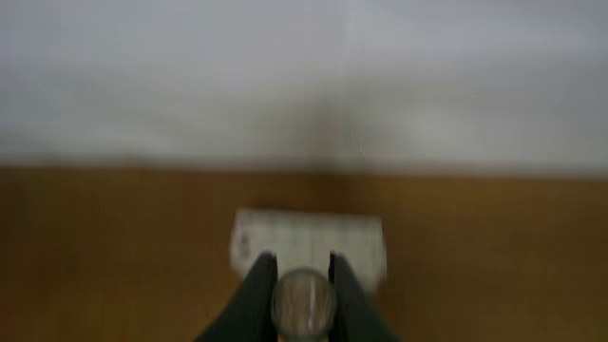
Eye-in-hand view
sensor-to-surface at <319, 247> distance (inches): 14.2
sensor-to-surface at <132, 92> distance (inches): 16.3
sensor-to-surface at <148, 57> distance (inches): 14.2
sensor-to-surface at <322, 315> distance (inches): 3.0
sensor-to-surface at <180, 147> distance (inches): 20.3
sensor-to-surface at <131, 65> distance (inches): 14.7
